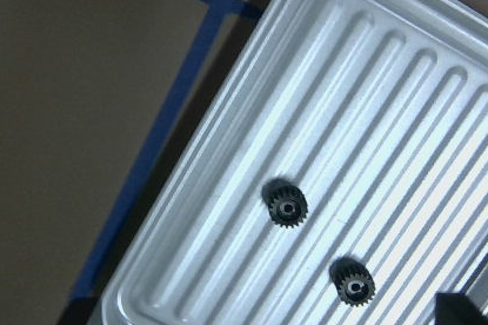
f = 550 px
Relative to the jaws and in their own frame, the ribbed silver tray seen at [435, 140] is 4.1 inches right, 1.0 inches up and 5.8 inches forward.
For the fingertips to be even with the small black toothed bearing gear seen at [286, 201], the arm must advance 5.5 inches.
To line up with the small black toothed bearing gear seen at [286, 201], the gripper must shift right.
